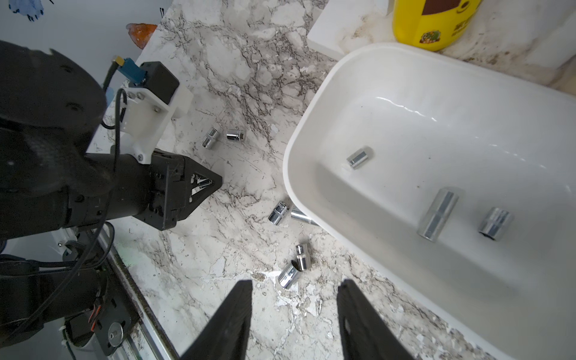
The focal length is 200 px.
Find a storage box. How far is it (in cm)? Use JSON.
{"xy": [288, 161], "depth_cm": 19.3}
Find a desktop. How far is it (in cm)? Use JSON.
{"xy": [243, 63], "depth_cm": 31.7}
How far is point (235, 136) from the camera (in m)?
0.291
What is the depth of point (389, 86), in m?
0.213
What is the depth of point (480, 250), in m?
0.185
